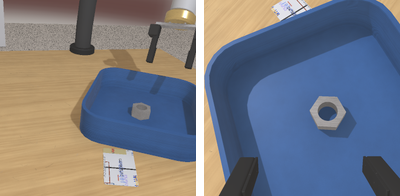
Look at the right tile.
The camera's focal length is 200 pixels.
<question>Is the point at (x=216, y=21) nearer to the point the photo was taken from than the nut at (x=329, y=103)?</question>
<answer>no</answer>
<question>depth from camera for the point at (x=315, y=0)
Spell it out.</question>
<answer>thirty-three centimetres</answer>
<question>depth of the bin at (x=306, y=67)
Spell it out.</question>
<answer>twenty-nine centimetres</answer>
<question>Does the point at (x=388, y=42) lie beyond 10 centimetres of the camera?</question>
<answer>yes</answer>
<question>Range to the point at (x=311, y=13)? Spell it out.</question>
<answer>twenty-six centimetres</answer>
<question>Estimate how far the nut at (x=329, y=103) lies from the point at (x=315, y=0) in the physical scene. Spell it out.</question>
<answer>nineteen centimetres</answer>
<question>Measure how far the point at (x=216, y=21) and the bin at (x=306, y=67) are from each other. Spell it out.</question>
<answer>nineteen centimetres</answer>
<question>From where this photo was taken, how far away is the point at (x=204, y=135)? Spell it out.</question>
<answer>twenty-seven centimetres</answer>
